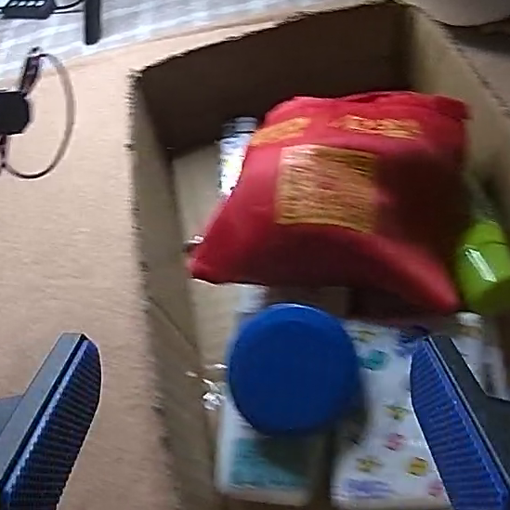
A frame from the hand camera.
Q1. What's the camera's distance to the blue lid?
a: 19.5 centimetres b: 93.1 centimetres c: 42.6 centimetres
A1. a

Q2. Quick check: width of the blue lid?
a: 4.6 centimetres b: 7.6 centimetres c: 2.9 centimetres d: 1.8 centimetres
A2. a

Q3. I'd like the distance from the camera to the cardboard box.
a: 22.6 centimetres b: 33.1 centimetres
A3. b

